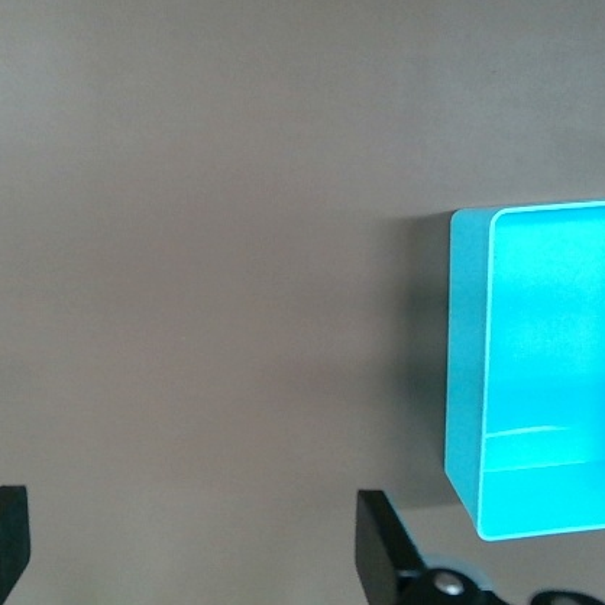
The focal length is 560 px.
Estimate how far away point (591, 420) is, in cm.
62.6
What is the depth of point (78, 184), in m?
0.54
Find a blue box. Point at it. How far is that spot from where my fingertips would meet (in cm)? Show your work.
Where the fingertips would meet: pixel (198, 501), depth ~ 16.4 cm
Blue box: pixel (570, 346), depth ~ 60.4 cm
Ahead = object depth - fingertip depth = 60.4 - 16.4 = 44.0 cm
Right of the fingertips ~ 37.6 cm
Down from the fingertips ~ -0.6 cm
Straight-line distance = sqrt(ahead**2 + right**2 + down**2) = sqrt(44.0**2 + 37.6**2 + (-0.6)**2) = 57.9 cm
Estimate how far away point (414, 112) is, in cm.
53.8
